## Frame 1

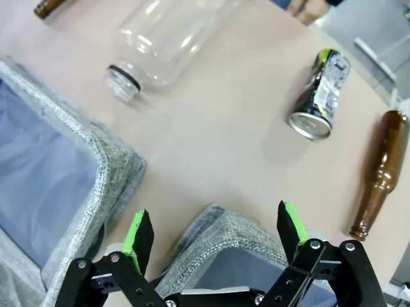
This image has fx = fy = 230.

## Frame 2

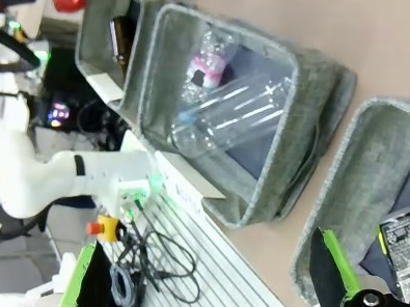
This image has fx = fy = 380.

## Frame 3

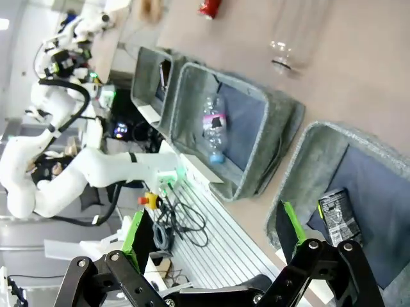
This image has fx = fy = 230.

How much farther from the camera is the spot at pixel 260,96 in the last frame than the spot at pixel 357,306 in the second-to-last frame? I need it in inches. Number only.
14.7

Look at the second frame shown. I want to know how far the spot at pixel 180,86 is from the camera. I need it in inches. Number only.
23.7

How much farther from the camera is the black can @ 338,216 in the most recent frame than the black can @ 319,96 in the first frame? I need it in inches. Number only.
3.1

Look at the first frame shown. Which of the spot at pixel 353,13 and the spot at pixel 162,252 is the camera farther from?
spot at pixel 353,13

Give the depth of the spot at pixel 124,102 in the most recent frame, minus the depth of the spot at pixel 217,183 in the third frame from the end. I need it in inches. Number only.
64.5

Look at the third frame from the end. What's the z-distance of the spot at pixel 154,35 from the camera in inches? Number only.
9.5

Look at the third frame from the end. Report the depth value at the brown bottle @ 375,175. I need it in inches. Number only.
9.9

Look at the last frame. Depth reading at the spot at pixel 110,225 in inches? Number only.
127.0

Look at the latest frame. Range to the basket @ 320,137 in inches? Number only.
12.5

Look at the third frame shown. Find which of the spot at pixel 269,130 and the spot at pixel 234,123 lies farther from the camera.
spot at pixel 234,123

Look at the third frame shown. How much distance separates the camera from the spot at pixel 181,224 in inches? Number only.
37.3

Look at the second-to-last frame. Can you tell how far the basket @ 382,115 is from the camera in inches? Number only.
12.2

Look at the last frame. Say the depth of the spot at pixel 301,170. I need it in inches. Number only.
13.5

